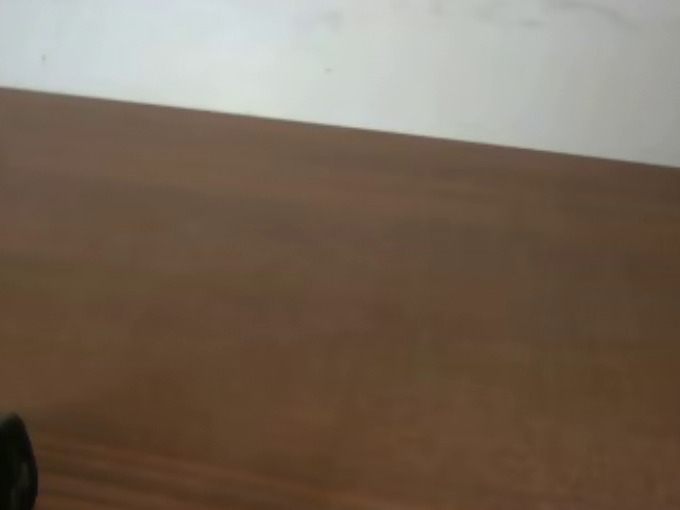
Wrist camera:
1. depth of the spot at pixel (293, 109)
Approximately 62.1 centimetres.
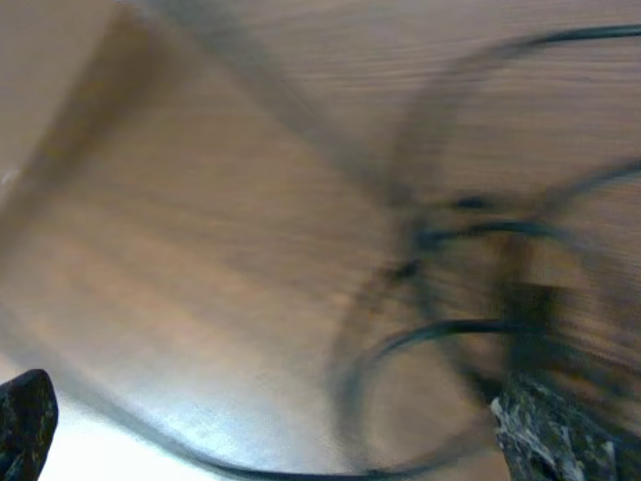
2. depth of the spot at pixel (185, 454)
Approximately 31.0 centimetres.
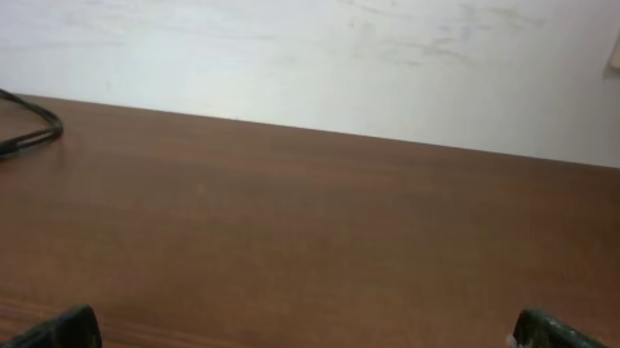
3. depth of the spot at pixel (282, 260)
Approximately 37.1 centimetres.
